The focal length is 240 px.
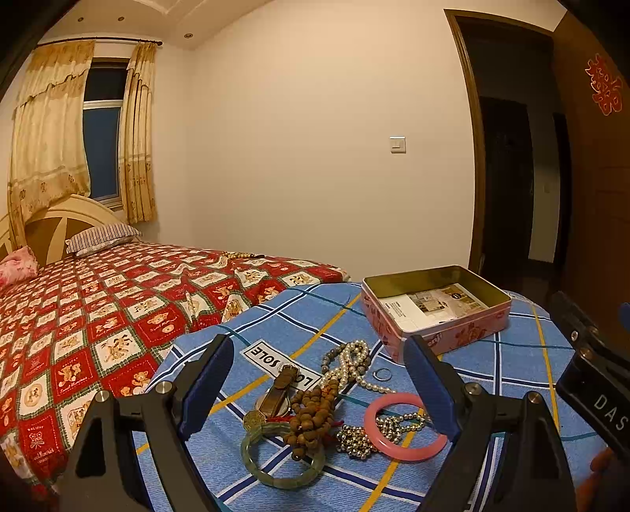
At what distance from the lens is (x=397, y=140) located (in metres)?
1.172

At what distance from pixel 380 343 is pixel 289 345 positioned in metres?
0.117

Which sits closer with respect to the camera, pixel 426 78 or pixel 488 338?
pixel 488 338

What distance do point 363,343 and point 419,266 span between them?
3.976 ft

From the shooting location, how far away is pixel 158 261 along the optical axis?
2.527 ft

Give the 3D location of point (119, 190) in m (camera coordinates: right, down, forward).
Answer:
(-1.708, -0.698, 1.473)

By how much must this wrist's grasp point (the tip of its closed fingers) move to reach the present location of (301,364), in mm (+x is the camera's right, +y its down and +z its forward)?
(-19, 72, 135)

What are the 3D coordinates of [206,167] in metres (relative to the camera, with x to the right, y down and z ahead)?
(-0.998, -0.937, 1.878)

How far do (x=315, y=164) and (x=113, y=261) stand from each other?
4.244 feet

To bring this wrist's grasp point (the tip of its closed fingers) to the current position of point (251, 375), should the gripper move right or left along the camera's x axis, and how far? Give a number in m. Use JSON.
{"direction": "left", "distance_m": 0.071}

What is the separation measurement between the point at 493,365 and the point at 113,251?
171.9 centimetres

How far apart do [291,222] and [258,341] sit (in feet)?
4.717

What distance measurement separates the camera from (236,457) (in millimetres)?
143

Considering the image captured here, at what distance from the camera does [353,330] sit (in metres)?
0.326

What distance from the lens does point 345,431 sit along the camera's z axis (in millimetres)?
160

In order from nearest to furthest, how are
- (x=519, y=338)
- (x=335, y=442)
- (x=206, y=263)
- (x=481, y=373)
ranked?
(x=335, y=442) < (x=481, y=373) < (x=519, y=338) < (x=206, y=263)

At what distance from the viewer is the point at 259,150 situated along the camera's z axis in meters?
1.593

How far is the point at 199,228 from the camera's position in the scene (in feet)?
7.124

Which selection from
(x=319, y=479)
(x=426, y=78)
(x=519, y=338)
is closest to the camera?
(x=319, y=479)

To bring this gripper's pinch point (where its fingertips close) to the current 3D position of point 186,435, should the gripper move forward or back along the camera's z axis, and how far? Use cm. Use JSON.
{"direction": "back", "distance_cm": 7.7}

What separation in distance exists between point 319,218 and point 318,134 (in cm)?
55.4

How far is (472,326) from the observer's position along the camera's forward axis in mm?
257

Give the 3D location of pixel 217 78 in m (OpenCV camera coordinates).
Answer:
(-0.907, -1.750, 1.528)

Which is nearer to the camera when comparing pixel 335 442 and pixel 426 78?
pixel 335 442

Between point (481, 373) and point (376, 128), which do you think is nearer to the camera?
point (481, 373)

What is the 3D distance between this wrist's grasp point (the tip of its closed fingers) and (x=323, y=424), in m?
0.076

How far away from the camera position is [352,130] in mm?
1267
